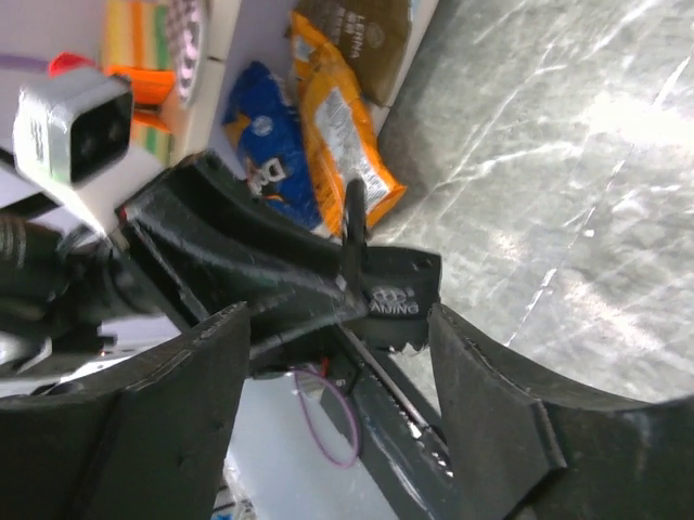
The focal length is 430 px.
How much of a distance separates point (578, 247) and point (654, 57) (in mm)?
152

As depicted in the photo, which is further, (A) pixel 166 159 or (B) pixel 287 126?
(B) pixel 287 126

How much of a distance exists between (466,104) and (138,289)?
1.196 feet

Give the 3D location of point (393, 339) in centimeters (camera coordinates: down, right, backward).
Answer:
(4.5, 2.1, -23.6)

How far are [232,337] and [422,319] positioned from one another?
0.423ft

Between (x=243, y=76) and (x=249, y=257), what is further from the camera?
(x=243, y=76)

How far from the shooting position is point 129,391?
0.072m

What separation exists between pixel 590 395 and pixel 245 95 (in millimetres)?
656

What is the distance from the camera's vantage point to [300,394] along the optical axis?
0.715 m

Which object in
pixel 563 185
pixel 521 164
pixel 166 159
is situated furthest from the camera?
pixel 166 159

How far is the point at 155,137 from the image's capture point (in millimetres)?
496

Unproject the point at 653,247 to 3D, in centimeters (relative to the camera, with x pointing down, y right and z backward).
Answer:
(-0.8, 22.4, -31.8)

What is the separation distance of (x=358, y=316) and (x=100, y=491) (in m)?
0.168

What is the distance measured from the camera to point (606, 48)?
34.0 centimetres

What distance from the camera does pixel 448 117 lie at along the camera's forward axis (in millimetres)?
468

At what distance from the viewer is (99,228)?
0.666 feet

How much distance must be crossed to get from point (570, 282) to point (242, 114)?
502 mm

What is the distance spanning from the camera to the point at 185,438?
0.091 meters

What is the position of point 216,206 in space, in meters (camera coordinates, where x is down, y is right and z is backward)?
(-0.029, -0.078, -0.240)

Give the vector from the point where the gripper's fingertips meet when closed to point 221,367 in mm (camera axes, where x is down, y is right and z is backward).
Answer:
(11, -30, 36)

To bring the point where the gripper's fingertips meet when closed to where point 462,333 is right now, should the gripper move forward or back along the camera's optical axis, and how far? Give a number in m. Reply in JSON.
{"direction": "back", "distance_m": 0.039}

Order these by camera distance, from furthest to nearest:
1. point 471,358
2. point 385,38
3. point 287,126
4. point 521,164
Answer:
point 287,126, point 385,38, point 521,164, point 471,358

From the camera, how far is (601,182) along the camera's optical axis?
34.5 cm

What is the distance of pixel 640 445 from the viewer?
0.043 metres

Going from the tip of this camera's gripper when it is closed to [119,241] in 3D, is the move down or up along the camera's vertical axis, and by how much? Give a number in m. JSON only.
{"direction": "up", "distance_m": 0.026}

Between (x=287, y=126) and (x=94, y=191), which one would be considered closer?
(x=94, y=191)

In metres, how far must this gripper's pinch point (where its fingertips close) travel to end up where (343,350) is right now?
0.474
